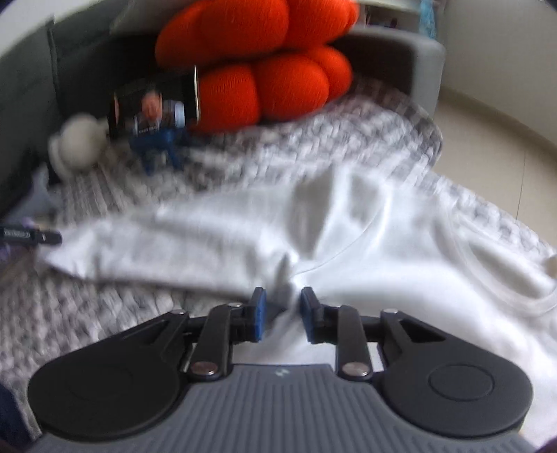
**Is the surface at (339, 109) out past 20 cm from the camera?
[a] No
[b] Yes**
[b] Yes

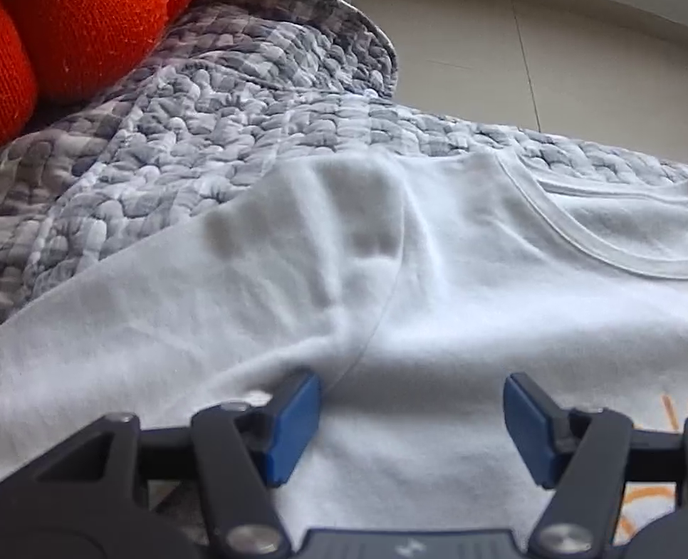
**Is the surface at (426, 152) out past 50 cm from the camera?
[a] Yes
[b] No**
[b] No

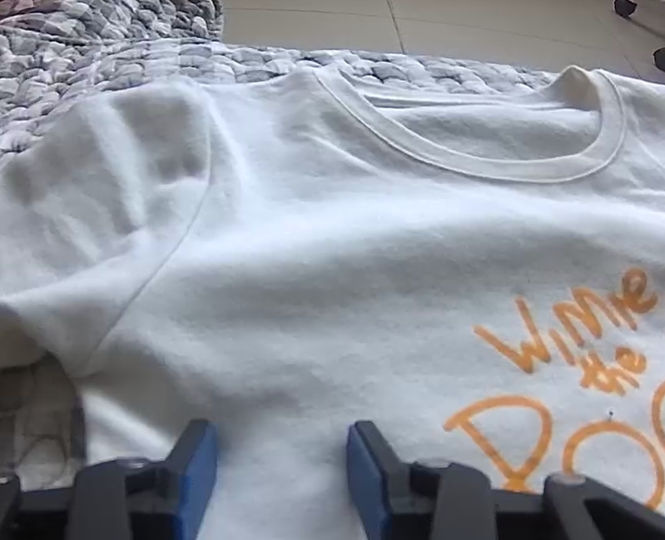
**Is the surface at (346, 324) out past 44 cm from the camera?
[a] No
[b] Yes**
[a] No

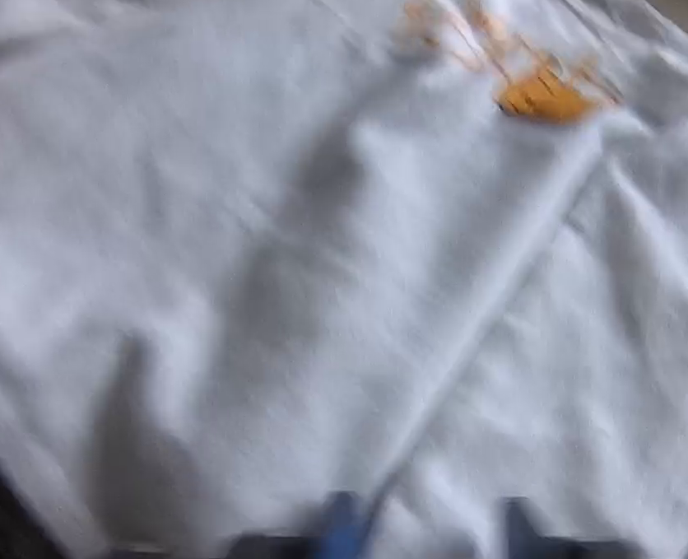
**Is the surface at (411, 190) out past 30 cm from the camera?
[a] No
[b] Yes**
[a] No

